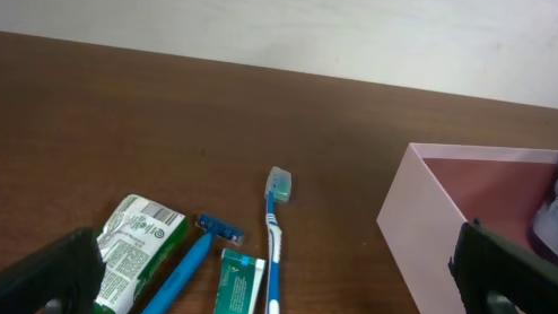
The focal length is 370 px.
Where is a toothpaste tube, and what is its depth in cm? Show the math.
Position in the image: (243, 268)
Edges: (220, 282), (258, 288)
Size in the image = sqrt((258 - 220)^2 + (288 - 282)^2) = 38 px
Real size ≈ 2.7 cm
Distance from the camera = focal length * real size / size in the image = 370 * 2.7 / 38 = 26.3 cm
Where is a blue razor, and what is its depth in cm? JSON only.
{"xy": [218, 228], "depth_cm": 29.9}
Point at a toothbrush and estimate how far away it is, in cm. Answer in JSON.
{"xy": [278, 183], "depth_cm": 35.6}
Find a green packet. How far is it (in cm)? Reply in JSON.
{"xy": [146, 227], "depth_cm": 26.2}
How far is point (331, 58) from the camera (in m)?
0.627
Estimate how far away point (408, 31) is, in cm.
60.4
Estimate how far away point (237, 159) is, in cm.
39.9
